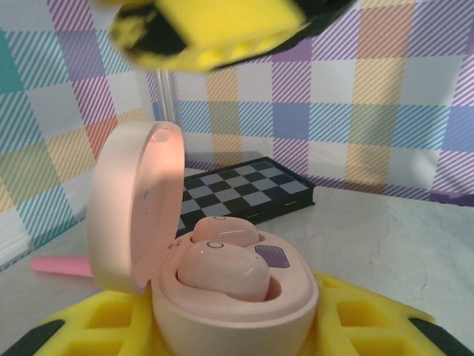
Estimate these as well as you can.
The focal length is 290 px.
width across the pink earbud at (x=215, y=266) - 0.01 metres
the pink earbud at (x=215, y=266) max extent - 0.02 metres
